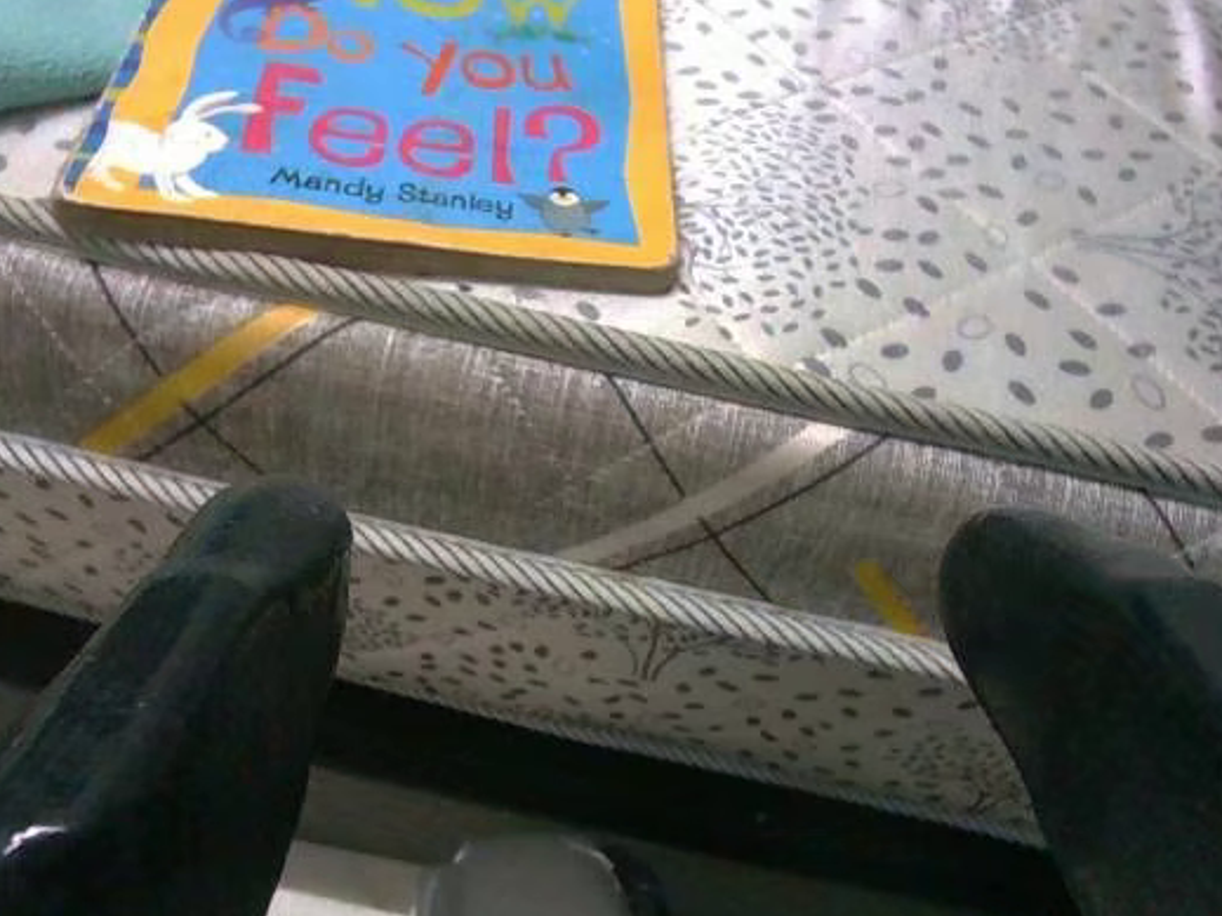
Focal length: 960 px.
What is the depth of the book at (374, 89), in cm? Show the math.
Actual size ~ 17.2 cm
Endpoints: (120, 67), (664, 114)
Size in pixels = sqrt((664 - 120)**2 + (114 - 67)**2) = 546 px
Depth = focal length * actual size / size in pixels = 960 * 17.2 / 546 = 30.2 cm
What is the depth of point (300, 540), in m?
0.084
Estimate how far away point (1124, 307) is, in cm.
29.1
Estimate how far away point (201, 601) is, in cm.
7.0
